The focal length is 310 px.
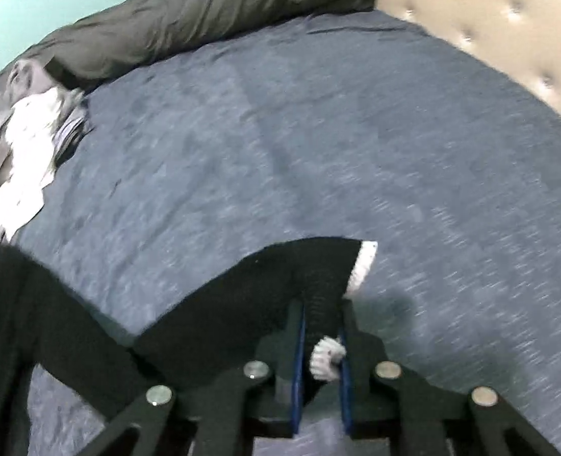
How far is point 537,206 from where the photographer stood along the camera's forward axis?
9.60 inches

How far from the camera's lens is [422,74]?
43.8 cm

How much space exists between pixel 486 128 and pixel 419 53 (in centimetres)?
25.6

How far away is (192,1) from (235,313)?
804mm

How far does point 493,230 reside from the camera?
24.4cm

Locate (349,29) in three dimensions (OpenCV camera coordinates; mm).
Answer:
(147, -462, 612)

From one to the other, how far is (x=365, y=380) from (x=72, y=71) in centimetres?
90.8

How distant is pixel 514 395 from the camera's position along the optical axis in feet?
0.51

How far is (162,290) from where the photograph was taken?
0.29m

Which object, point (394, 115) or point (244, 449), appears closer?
point (244, 449)

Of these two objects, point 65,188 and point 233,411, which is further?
point 65,188

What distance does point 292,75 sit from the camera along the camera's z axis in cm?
51.0

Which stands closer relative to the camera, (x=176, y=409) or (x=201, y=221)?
(x=176, y=409)

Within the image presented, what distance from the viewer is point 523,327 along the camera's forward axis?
183mm

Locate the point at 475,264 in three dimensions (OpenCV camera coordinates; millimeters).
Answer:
(165, 31, 230)

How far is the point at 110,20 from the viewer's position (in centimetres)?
63.4

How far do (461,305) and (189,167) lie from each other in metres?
0.35

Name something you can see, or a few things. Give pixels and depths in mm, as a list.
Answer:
- cream tufted headboard (551, 22): 257 mm
